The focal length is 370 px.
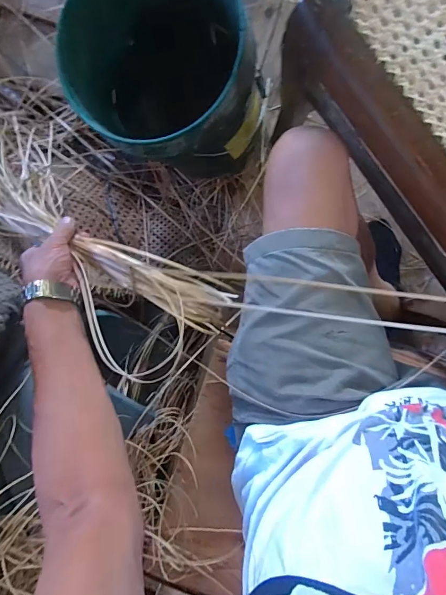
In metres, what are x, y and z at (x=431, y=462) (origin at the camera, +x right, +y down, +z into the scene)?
(0.164, 0.128, 0.291)

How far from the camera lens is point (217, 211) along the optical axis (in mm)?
847

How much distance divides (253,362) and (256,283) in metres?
0.094

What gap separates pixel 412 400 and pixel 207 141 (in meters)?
0.464

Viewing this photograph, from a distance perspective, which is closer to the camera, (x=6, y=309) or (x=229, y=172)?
(x=6, y=309)

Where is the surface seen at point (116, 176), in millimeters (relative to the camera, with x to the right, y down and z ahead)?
(-247, -286, 865)

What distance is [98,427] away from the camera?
1.291 ft

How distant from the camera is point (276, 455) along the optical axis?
40.1 cm

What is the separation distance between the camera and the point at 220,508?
21.52 inches

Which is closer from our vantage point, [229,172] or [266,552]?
[266,552]

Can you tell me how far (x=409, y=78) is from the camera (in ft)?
1.175

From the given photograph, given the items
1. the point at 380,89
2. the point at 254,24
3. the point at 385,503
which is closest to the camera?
the point at 385,503

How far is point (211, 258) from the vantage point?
0.799 meters

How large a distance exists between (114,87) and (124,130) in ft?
0.243

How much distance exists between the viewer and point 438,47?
0.352 m

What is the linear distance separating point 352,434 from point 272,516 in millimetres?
104

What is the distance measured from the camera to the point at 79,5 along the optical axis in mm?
550

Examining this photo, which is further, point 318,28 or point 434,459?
point 318,28

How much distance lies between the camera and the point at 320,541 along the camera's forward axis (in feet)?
0.948

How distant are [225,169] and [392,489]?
2.300ft

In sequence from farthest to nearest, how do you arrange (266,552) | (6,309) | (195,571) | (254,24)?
(254,24) > (195,571) > (6,309) > (266,552)

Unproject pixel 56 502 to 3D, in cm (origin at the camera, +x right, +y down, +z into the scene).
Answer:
(-14.2, 17.5, 33.7)

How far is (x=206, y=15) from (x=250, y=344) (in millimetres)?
591
